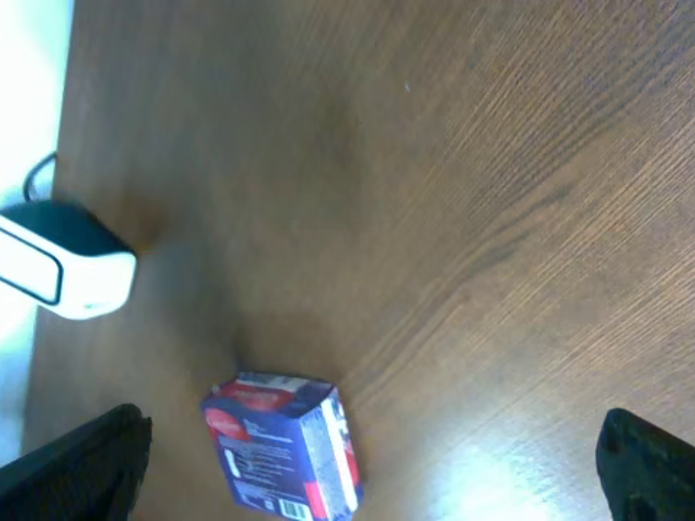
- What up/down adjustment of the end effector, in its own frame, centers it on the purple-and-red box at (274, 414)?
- down: 199 millimeters
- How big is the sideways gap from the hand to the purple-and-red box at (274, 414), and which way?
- left: 79 millimeters
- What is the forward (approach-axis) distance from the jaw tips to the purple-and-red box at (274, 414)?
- about 218 millimeters
